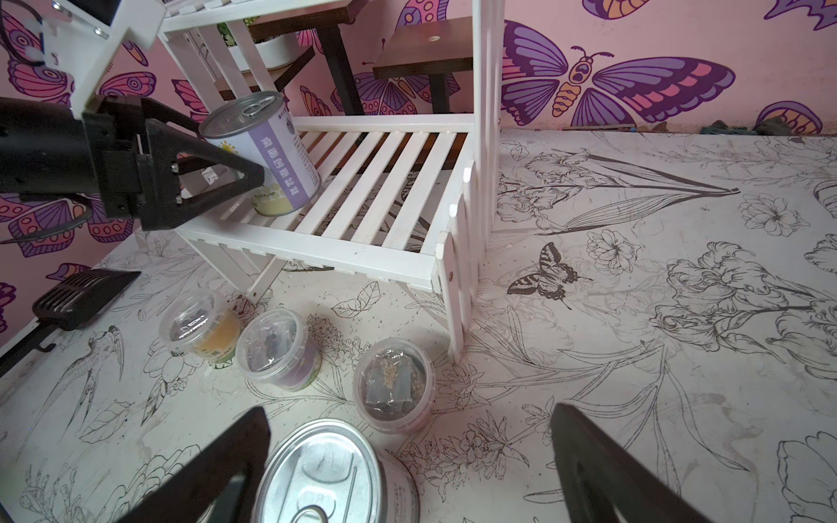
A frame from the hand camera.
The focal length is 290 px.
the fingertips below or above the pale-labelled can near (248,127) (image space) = below
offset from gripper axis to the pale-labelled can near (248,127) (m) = 0.132 left; 0.069 up
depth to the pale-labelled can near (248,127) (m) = 0.236
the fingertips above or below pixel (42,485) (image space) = above
